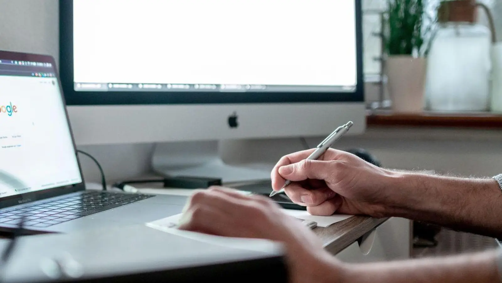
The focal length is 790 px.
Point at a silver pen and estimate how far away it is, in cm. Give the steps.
Pixel: (322, 148)
Endpoints: (271, 196), (350, 121)
Apparent size = √((350 - 271)² + (196 - 121)²) = 109 px
Physical size ≈ 14.6 cm
Distance = focal length · physical size / apparent size = 790 · 14.6 / 109 = 105.8 cm
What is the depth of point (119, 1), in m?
1.151
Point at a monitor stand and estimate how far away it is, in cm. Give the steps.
Pixel: (200, 163)
Endpoints: (153, 153), (269, 176)
Apparent size = √((269 - 153)² + (176 - 153)²) = 118 px
Physical size ≈ 20.3 cm
Distance = focal length · physical size / apparent size = 790 · 20.3 / 118 = 135.9 cm
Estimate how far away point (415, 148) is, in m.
1.613
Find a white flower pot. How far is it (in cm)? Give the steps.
Pixel: (406, 83)
Endpoints: (403, 55), (409, 113)
Apparent size = √((409 - 403)² + (113 - 55)²) = 58 px
Physical size ≈ 11.9 cm
Distance = focal length · physical size / apparent size = 790 · 11.9 / 58 = 162.1 cm
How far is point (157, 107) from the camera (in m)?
1.182
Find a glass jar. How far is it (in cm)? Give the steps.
Pixel: (460, 68)
Endpoints: (454, 111), (466, 22)
Apparent size = √((466 - 454)² + (111 - 22)²) = 90 px
Physical size ≈ 18.5 cm
Distance = focal length · physical size / apparent size = 790 · 18.5 / 90 = 162.4 cm
